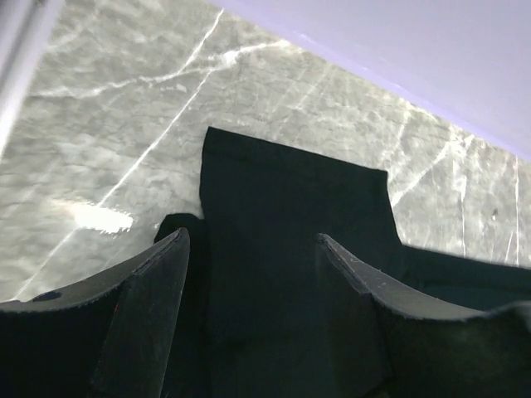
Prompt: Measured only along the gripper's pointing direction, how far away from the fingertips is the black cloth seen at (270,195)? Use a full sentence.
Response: Along the gripper's pointing direction, the black cloth seen at (270,195) lies ahead of the fingertips by 0.111 metres.

